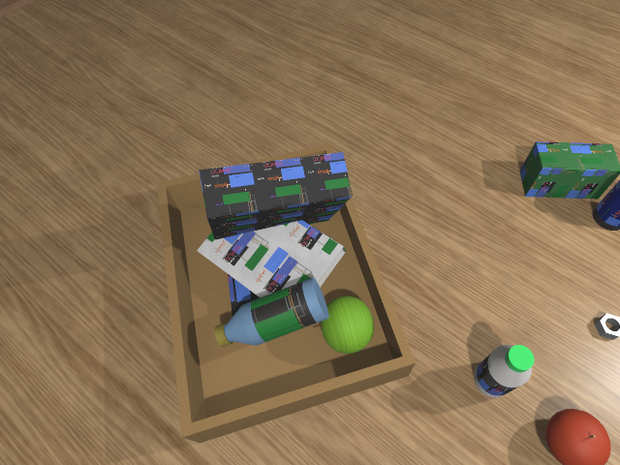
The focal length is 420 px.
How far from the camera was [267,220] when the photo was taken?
60.6 cm

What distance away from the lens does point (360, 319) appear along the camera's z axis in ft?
1.88

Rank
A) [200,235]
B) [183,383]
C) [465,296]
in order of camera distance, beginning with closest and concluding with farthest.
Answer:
1. [183,383]
2. [465,296]
3. [200,235]

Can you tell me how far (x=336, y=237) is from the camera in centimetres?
72.8

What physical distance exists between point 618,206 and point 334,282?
0.48 meters

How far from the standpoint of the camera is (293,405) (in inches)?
21.47

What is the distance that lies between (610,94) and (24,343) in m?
1.19

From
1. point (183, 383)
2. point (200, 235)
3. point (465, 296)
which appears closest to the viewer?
point (183, 383)

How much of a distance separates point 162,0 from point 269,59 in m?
0.39

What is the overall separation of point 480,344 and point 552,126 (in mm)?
501

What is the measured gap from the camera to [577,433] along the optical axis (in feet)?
1.60

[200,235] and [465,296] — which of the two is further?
[200,235]

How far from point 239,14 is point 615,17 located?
94.5 centimetres

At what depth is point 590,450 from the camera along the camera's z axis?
1.571 feet

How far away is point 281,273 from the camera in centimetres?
63.2

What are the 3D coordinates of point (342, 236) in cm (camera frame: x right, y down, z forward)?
(5.7, 0.8, 72.9)

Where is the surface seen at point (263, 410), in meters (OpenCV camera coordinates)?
(-0.056, 0.219, 0.526)

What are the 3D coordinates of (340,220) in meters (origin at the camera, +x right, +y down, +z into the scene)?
(0.055, -0.021, 0.746)

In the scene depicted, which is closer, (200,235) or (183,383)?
(183,383)

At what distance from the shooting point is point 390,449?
557 mm

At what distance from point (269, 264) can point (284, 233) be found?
53 mm

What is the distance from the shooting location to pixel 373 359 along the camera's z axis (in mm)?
617
